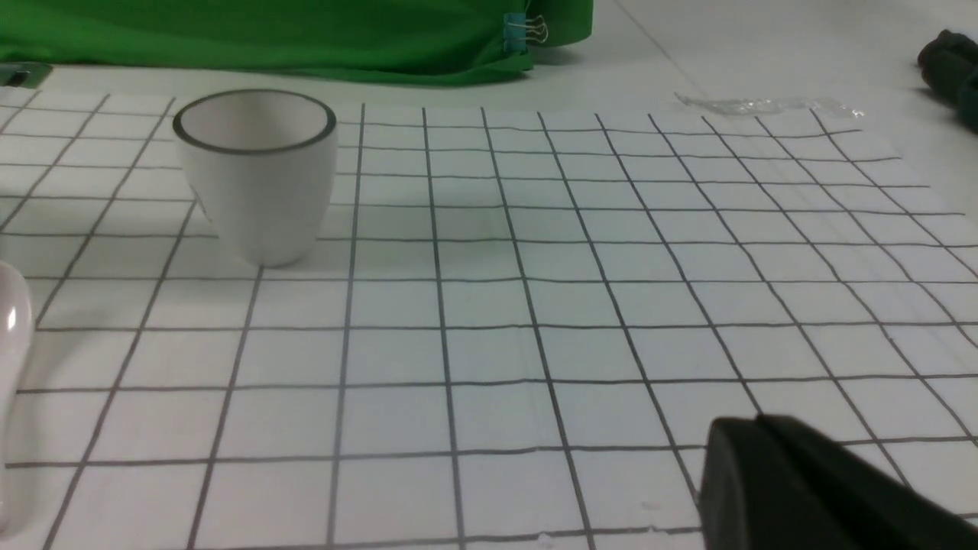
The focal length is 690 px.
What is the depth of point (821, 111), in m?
0.63
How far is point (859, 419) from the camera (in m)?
0.32
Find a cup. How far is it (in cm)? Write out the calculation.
Position in the image: (256, 134)
Edge pixels: (254, 89), (254, 263)
Size in the image = 263 - 89 = 174 px
True size ~ 9.3 cm
Distance from the camera = focal length * true size / size in the image = 690 * 9.3 / 174 = 36.9 cm
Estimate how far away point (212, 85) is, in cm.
55.7
